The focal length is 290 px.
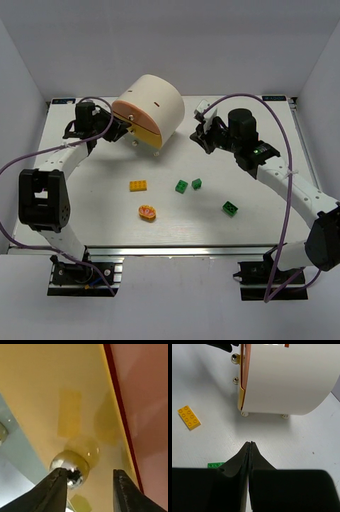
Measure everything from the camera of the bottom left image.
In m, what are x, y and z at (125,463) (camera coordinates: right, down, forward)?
(0.022, 0.019, 0.149)

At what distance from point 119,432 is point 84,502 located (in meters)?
0.081

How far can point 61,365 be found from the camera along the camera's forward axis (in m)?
0.125

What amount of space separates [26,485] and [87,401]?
0.232 meters

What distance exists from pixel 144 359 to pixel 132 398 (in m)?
0.020

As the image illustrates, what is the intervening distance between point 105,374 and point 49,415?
0.049 m

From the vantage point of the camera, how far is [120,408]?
0.416 feet

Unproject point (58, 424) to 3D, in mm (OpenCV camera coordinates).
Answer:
(-13, -2, 156)

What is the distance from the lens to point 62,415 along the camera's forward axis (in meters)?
0.149

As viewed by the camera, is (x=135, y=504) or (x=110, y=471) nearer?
(x=135, y=504)

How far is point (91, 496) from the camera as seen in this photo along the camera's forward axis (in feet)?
0.616

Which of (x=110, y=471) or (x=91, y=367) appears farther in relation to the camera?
(x=110, y=471)

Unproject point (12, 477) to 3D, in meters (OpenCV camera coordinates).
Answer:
(-0.078, 0.055, 0.320)

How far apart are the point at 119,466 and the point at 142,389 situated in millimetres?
53

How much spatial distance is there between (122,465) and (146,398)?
0.156 feet

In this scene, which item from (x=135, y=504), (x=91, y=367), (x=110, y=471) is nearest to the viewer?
(x=135, y=504)

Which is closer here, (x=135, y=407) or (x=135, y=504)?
(x=135, y=504)

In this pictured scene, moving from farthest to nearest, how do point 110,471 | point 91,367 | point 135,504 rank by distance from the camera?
point 110,471 → point 91,367 → point 135,504

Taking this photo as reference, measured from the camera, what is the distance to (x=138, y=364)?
0.107 metres

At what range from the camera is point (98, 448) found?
15.3 centimetres

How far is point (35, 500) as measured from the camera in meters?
0.099

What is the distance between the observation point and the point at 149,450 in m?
0.136

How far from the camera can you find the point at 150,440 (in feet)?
0.430
